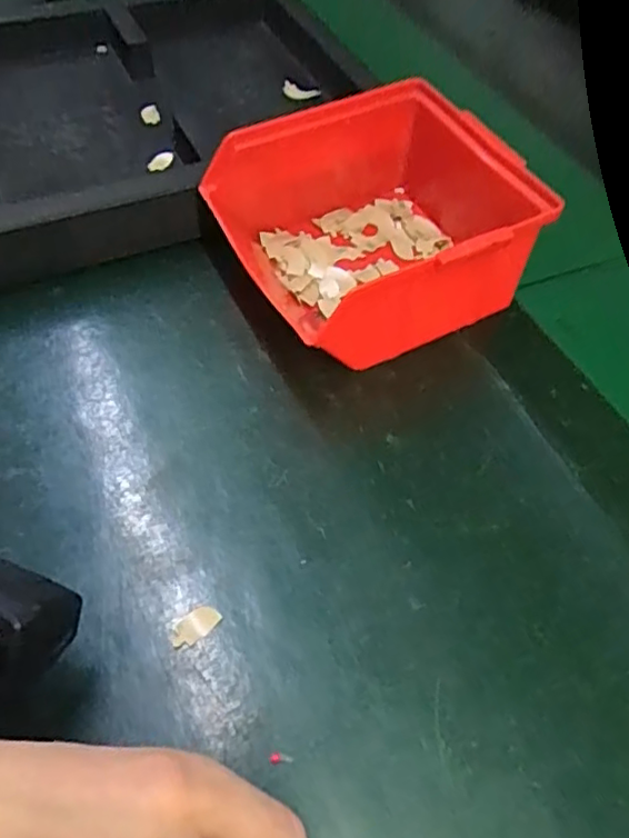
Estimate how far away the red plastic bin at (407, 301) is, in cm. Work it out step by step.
Edges: (260, 289), (507, 144)
Physical size: about 14.2 cm
Size in the image = sqrt((507 - 260)^2 + (289 - 144)^2) = 286 px
Focal length: about 650 px
Depth = focal length * physical size / size in the image = 650 * 14.2 / 286 = 32.3 cm
